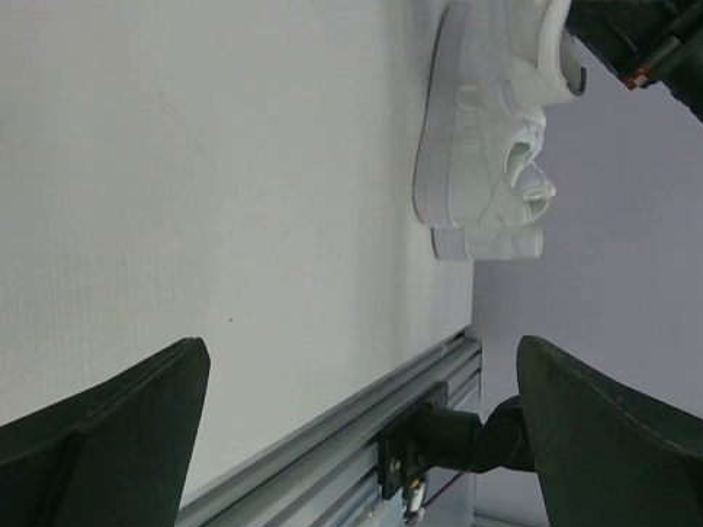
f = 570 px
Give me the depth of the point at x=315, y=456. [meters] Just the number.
0.42
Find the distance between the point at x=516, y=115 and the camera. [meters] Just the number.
0.56
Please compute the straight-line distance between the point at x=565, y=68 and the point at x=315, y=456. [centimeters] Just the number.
38
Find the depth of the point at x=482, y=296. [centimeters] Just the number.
89
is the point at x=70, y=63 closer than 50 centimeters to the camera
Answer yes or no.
Yes.
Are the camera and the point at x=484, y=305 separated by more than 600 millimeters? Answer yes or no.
Yes.
